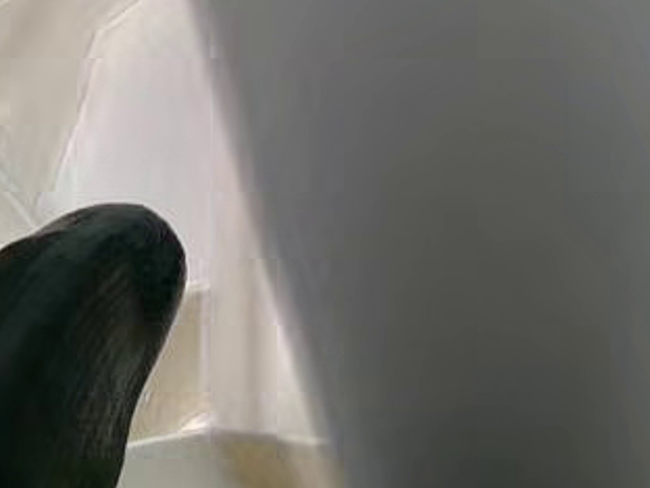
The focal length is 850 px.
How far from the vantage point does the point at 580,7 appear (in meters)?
0.053

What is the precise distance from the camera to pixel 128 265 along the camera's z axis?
88 mm

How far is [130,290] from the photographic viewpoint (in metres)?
0.087

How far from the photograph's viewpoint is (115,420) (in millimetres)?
83

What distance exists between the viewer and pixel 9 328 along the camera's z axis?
69 millimetres

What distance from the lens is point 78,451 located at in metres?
0.073

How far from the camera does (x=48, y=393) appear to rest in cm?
6.9

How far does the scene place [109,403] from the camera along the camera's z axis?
0.080 meters
